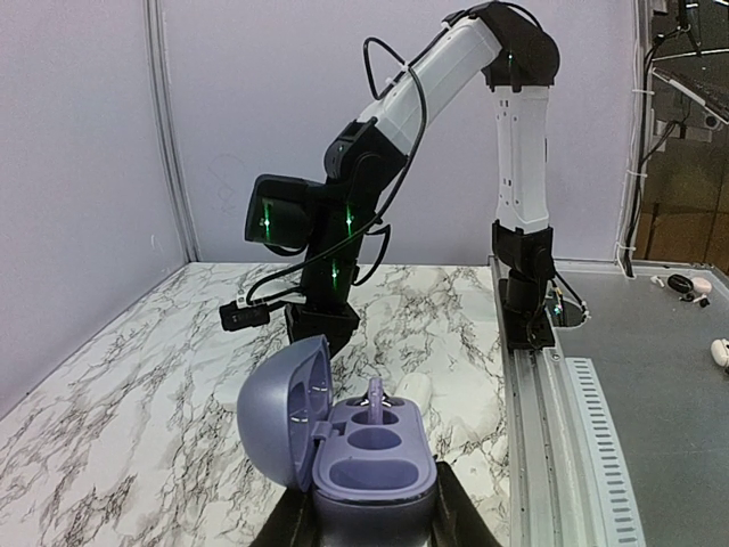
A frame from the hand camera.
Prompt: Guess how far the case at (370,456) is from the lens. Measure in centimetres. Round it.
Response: About 8 centimetres from the camera.

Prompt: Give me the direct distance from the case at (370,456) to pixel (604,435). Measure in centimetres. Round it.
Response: I'd say 39 centimetres.

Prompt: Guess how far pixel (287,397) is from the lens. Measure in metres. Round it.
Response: 0.07 metres, roughly.

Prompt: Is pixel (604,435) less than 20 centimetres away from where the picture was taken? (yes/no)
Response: no

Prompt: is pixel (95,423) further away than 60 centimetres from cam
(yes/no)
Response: no

